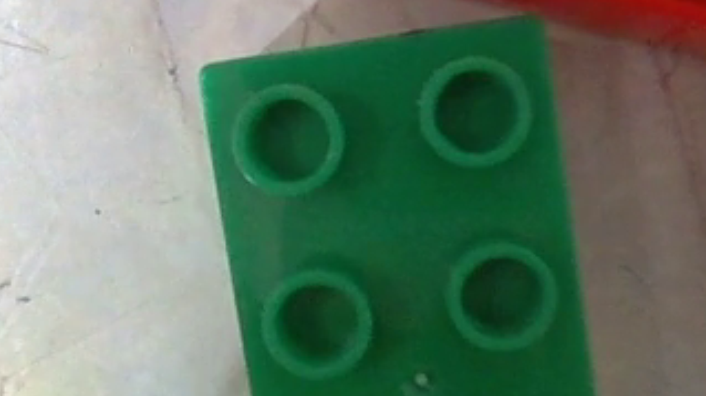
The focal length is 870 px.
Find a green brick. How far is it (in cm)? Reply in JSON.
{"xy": [390, 175], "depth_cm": 7.6}
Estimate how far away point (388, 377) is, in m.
0.08
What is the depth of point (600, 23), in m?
0.09
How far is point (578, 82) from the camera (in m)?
0.10
